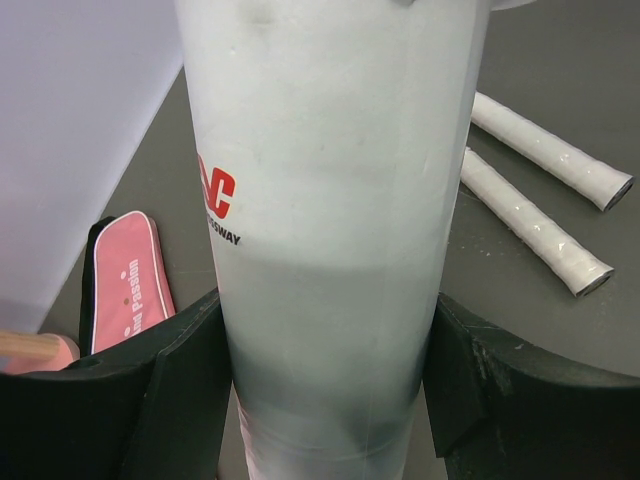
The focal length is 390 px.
- depth from camera for the surface at column 133, row 237
I need it in inches. Number only.
= 20.7
- From where the camera is, is the surface at column 121, row 130 the more distant one compared to the surface at column 133, row 388?
= Yes.
- Tell me how far into the scene the surface at column 490, row 347 sits, measured from the camera. I need it in inches. Number only.
= 3.3
